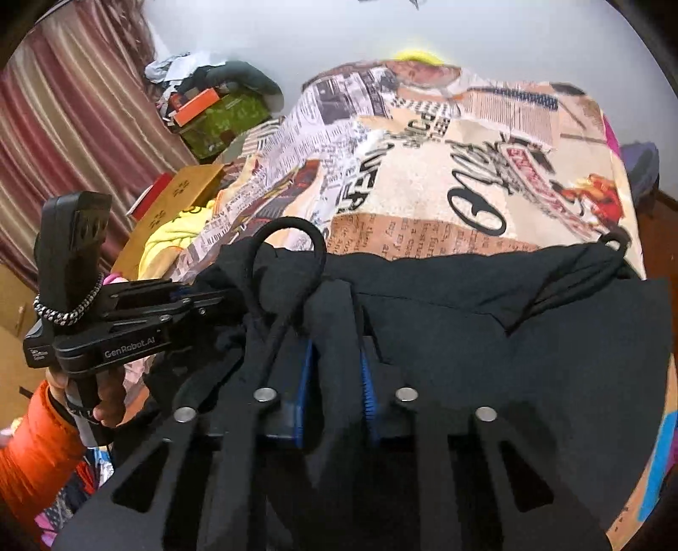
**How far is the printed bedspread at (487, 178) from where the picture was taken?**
21.2 centimeters

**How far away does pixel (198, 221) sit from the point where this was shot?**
49.1 centimeters

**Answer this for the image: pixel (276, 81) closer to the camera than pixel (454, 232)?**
no

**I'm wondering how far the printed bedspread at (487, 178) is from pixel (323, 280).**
20.1 centimeters

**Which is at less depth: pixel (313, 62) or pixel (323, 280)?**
pixel (323, 280)

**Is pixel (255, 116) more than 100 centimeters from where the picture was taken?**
yes

